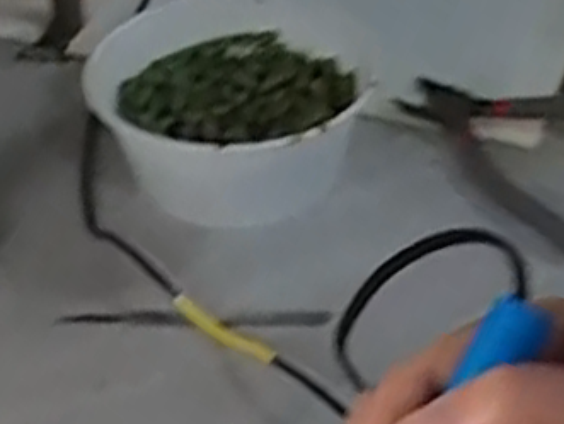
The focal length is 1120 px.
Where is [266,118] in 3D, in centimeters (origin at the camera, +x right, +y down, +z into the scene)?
(-1.0, -5.8, 70.1)

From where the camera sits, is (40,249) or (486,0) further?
(486,0)

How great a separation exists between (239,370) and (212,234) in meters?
0.111

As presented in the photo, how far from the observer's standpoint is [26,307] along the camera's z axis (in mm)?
612

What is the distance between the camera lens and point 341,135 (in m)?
0.702

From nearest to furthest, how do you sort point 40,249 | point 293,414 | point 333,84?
point 293,414
point 40,249
point 333,84

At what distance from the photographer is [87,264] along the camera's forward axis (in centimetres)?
62.6

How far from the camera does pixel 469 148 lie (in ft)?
2.397

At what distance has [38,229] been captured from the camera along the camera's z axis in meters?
0.647

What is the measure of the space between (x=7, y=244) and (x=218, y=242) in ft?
0.403

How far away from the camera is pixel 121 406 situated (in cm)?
55.4

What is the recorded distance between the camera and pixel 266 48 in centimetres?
74.6

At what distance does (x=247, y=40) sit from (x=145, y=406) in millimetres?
286

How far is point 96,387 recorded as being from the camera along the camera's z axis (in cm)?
56.3

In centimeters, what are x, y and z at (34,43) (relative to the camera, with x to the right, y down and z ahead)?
(-18.8, -12.8, 84.9)

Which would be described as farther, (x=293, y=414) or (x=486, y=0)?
(x=486, y=0)

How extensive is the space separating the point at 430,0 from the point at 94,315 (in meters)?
0.507

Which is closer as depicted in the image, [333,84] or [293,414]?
[293,414]

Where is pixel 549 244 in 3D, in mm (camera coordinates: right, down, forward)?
(150, 19, 645)

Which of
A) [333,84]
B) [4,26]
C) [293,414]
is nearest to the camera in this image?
[293,414]

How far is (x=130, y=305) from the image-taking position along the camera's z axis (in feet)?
1.971

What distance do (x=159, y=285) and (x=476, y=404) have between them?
0.341 m

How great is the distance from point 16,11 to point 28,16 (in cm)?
1.1
